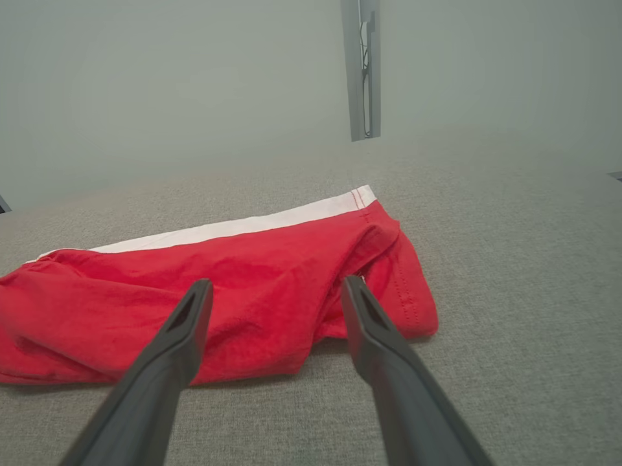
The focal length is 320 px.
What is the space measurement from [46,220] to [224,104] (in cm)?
42.6

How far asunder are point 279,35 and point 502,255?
23.18 inches

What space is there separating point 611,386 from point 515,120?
0.738 meters

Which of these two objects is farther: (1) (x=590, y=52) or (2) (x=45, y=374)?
(1) (x=590, y=52)

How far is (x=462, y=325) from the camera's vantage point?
0.621ft

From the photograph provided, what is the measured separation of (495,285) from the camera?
0.209 meters

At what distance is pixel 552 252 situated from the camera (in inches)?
8.96

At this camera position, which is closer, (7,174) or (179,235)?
(179,235)

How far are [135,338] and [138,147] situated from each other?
673mm

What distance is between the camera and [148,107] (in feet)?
2.201

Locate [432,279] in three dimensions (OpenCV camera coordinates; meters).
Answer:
(0.079, 0.031, 0.219)

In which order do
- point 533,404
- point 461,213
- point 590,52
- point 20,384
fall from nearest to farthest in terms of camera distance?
point 533,404 → point 20,384 → point 461,213 → point 590,52

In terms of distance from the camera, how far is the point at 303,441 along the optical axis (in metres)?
0.145

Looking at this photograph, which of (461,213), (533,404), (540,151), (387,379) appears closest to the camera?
(387,379)

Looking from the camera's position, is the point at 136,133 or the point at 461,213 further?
the point at 136,133

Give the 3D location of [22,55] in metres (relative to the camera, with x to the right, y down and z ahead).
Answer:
(-0.583, -0.364, 0.596)

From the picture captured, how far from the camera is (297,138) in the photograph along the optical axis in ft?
2.410

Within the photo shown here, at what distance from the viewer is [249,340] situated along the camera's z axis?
16.7 cm

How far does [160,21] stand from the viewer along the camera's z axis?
0.596m

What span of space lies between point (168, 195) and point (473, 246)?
1.074ft

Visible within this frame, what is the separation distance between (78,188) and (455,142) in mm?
832

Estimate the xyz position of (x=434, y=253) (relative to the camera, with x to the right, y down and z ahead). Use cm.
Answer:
(8.6, 1.5, 23.8)

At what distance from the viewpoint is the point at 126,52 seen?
615mm
